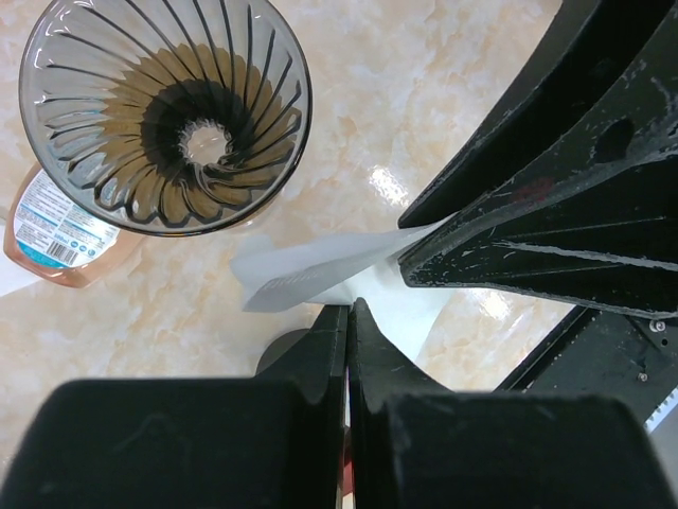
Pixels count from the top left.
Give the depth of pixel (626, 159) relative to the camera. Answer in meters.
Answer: ~0.078 meters.
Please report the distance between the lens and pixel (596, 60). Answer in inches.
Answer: ~3.8 inches.
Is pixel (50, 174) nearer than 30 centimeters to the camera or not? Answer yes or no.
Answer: Yes.
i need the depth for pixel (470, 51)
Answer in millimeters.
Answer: ~390 millimeters.
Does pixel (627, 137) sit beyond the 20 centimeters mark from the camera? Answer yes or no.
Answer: No.
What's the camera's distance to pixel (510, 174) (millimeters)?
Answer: ~124 millimeters.
